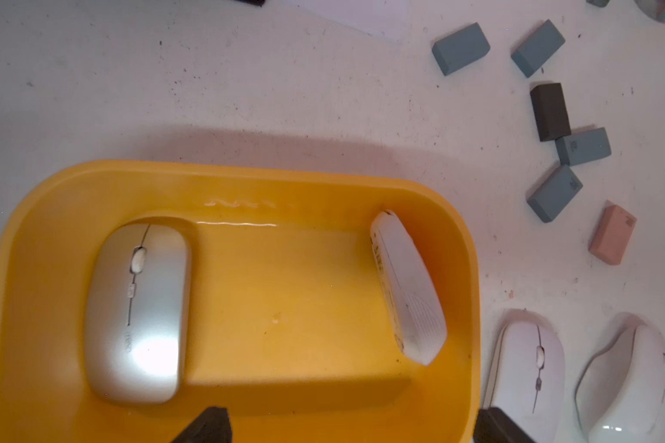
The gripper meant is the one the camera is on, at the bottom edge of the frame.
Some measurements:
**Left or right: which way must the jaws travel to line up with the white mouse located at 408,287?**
right

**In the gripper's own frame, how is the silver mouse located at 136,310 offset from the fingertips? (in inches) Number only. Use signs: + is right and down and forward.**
-5.6, 0.8, 3.4

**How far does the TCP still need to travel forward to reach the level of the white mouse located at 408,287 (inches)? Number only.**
3.4

